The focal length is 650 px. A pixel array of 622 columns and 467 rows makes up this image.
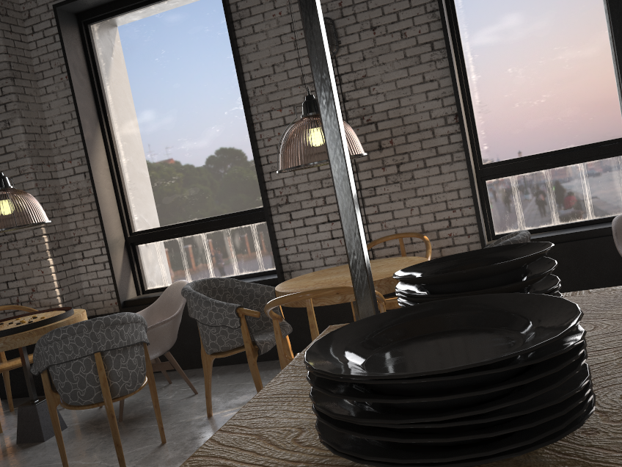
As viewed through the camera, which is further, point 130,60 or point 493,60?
point 130,60

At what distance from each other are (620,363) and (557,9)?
454 centimetres

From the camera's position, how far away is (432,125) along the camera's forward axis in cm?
486

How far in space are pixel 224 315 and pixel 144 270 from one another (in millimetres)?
2492

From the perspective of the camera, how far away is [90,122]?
5826 millimetres

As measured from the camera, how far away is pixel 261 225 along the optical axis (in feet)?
18.7

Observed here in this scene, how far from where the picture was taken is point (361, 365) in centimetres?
74

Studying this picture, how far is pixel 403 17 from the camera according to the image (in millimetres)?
4832

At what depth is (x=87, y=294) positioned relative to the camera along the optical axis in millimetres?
5987

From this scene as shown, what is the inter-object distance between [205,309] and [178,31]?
2914mm

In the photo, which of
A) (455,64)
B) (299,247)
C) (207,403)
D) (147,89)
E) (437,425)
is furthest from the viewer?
(147,89)

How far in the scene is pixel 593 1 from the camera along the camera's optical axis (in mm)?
4715

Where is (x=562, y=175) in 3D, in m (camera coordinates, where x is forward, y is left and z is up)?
(4.92, -1.89, 0.43)

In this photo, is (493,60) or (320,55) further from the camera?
(493,60)

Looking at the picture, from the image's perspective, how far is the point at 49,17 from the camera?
574 centimetres

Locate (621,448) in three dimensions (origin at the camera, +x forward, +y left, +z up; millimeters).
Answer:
(633, -301, -208)

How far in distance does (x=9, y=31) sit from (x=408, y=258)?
407cm

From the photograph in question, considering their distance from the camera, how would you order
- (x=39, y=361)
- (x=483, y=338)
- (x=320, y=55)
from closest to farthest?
(x=483, y=338) → (x=320, y=55) → (x=39, y=361)

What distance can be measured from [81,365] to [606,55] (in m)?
4.10

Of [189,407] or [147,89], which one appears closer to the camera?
[189,407]

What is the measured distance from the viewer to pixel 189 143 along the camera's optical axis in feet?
19.1

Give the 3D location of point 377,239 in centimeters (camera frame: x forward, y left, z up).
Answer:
(487, -50, -5)

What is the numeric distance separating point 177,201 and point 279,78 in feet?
5.08
